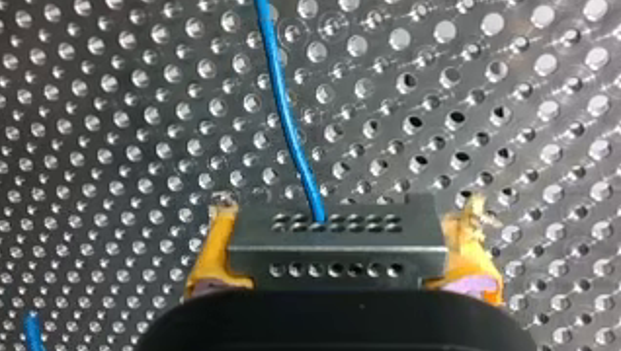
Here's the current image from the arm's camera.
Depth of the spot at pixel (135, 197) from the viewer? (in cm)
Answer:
around 35.2 cm
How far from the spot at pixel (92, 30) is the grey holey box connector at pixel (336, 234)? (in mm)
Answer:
around 247 mm
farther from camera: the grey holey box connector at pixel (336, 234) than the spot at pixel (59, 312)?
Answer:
no
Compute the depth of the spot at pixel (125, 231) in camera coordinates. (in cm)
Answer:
around 36.4 cm
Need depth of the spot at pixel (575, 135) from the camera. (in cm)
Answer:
around 25.4 cm
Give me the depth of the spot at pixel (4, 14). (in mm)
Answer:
around 328 mm
